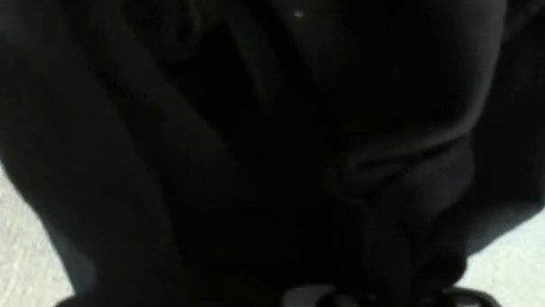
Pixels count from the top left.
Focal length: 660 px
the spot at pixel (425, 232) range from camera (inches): 6
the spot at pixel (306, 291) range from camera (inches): 5
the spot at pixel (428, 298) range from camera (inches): 6
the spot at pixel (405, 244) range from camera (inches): 6
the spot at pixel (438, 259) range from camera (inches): 6
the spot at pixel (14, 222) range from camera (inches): 53
